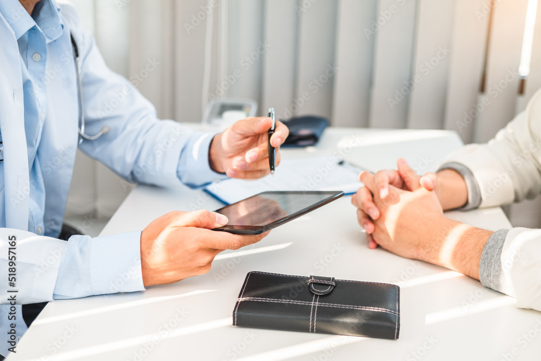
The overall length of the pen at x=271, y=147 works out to 11.6 cm.
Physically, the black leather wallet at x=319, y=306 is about 21.3 cm in length.
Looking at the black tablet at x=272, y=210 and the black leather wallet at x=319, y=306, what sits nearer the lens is the black leather wallet.
